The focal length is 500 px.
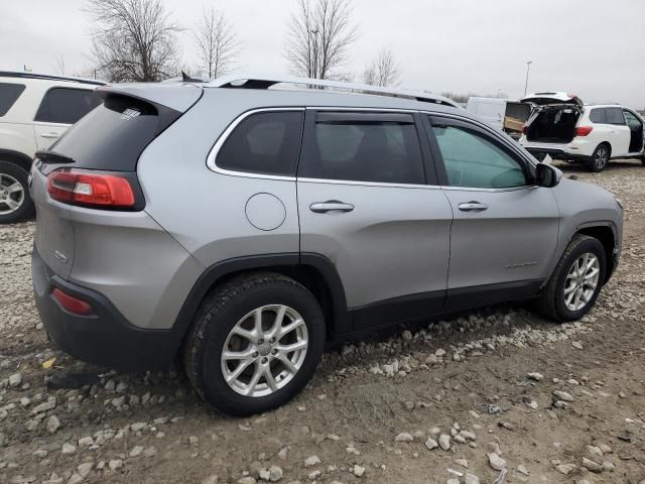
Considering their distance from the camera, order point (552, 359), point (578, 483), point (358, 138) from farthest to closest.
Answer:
point (552, 359)
point (358, 138)
point (578, 483)

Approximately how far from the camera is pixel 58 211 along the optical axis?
2.29m

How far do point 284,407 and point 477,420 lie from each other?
105 cm

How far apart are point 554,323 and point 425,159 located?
6.40ft

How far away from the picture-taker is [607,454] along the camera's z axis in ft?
8.18

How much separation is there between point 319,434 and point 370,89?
2.05 meters

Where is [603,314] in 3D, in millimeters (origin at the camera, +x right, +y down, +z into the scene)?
(2413, 619, 4289)

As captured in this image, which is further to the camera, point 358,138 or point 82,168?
point 358,138

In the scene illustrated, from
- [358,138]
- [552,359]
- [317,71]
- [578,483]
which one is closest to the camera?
[578,483]

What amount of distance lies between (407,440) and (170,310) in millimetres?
1346

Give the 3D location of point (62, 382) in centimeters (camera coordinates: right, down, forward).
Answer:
(-149, 81, 286)

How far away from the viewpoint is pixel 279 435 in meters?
2.54

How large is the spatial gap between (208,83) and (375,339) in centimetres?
206

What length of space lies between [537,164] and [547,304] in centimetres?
112

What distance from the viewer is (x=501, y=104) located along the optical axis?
18594 millimetres

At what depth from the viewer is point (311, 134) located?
8.91 feet

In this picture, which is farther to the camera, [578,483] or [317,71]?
[317,71]

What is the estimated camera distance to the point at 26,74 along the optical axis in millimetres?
6461

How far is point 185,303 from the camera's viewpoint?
7.64ft

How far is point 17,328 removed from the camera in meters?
3.59

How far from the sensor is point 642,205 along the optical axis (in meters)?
8.91

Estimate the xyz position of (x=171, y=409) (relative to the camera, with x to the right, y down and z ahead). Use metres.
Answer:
(-0.82, 0.91, 2.72)

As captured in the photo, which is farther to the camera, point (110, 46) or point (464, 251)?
point (110, 46)
